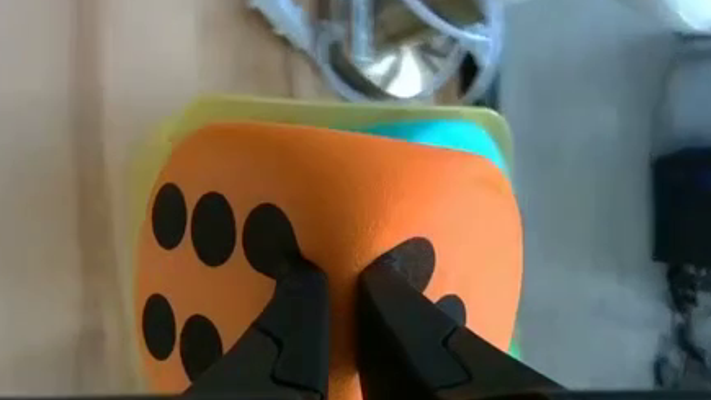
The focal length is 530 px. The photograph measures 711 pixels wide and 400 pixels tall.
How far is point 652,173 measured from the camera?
2556 mm

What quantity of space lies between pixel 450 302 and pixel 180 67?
17.8 centimetres

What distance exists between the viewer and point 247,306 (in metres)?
0.11

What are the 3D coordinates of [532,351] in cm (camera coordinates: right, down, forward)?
(62.6, 54.5, 198.1)

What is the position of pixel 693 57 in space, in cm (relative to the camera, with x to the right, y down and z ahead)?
(161.7, -68.5, 272.8)

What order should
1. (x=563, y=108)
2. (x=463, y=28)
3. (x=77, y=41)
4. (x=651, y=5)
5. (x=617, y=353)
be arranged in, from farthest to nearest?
1. (x=617, y=353)
2. (x=563, y=108)
3. (x=463, y=28)
4. (x=77, y=41)
5. (x=651, y=5)

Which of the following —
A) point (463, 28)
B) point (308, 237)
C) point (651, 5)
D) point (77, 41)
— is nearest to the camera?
point (308, 237)

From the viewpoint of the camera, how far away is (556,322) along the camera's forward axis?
2076mm

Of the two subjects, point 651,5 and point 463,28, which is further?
point 463,28

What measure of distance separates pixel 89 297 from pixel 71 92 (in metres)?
0.09

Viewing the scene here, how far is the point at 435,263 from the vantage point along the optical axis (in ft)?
0.39

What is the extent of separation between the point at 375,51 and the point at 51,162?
6.88 inches

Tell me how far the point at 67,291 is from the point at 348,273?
16.6 cm

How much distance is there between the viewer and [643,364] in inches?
99.21

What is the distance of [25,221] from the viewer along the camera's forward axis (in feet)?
0.66

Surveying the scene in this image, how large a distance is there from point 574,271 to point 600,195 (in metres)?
0.35

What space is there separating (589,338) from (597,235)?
16.24 inches

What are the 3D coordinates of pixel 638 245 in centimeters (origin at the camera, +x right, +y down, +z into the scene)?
(123.4, 20.1, 247.5)

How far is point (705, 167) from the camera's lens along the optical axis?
2.38 metres

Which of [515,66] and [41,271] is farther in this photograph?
[515,66]

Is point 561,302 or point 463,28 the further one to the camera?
point 561,302

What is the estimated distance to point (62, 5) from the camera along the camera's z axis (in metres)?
0.21

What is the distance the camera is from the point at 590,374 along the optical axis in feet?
7.32
